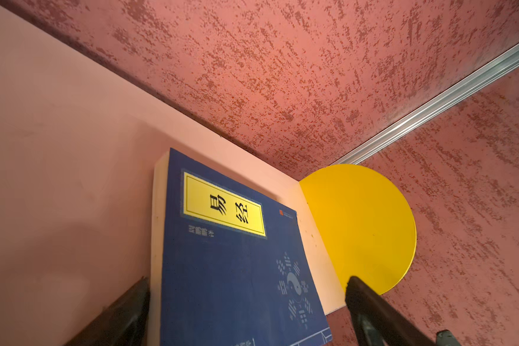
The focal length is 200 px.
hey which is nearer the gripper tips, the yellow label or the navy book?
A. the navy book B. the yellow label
A
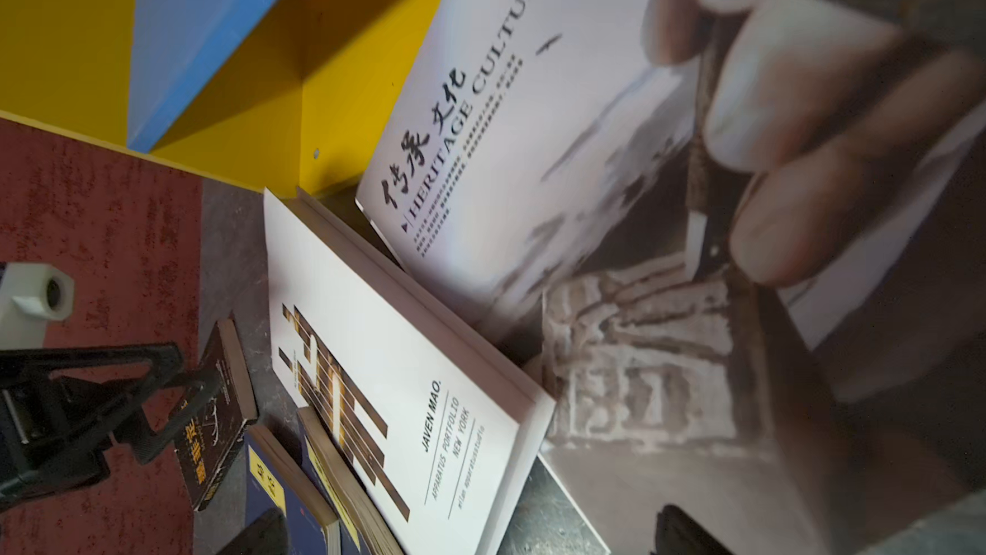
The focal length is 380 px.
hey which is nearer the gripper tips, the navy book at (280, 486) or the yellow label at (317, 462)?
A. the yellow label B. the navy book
A
